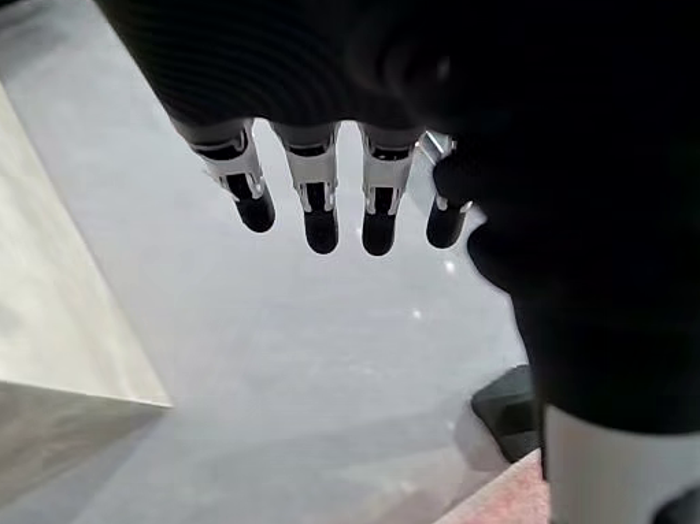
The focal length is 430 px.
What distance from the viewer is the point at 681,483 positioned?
0.064 metres

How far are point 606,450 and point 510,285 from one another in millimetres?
30

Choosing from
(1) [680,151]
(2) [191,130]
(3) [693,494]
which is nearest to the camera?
(1) [680,151]

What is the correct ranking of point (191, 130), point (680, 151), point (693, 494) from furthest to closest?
point (191, 130) → point (693, 494) → point (680, 151)

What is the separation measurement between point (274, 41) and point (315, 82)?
0.034ft

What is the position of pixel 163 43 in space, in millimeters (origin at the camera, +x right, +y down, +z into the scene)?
(-28, -33, 70)

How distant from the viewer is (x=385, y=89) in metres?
0.068

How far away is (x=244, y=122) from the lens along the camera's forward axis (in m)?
0.098

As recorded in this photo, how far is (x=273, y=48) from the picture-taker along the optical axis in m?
0.069

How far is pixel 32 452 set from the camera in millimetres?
229

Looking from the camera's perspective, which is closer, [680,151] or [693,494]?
[680,151]

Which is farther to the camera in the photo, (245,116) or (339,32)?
(245,116)

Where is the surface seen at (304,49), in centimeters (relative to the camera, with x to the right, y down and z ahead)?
(-0.7, -3.2, 6.9)

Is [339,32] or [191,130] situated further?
[191,130]

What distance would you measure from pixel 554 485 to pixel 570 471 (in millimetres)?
12

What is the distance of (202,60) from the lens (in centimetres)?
7.3

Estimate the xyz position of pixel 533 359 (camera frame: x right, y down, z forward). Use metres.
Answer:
(0.032, 0.017, 0.072)

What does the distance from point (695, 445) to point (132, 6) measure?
103mm

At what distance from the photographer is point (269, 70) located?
0.074 meters

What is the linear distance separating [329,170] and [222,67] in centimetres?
8.2

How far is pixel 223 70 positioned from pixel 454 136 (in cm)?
3.9

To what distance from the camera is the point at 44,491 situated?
0.296 m

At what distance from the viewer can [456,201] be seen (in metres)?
0.075
